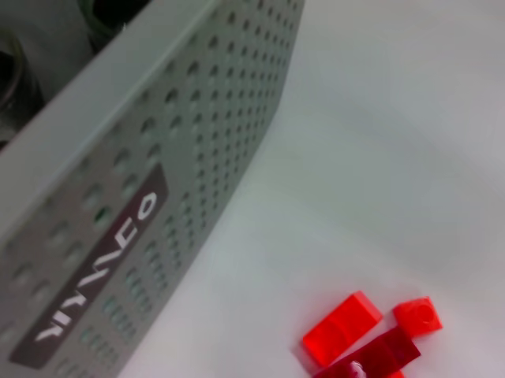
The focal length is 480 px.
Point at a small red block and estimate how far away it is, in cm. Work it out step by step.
Location: (416, 315)
Edge pixels: (399, 325), (435, 310)
Span in pixels = sqrt((435 - 399)^2 + (325 - 310)^2) = 39 px
Actual span ≈ 1.8 cm
Depth = focal length * actual span / span in pixels = 480 * 1.8 / 39 = 22.2 cm
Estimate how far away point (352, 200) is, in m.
0.26
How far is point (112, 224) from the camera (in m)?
0.12
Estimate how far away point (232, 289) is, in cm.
23.1
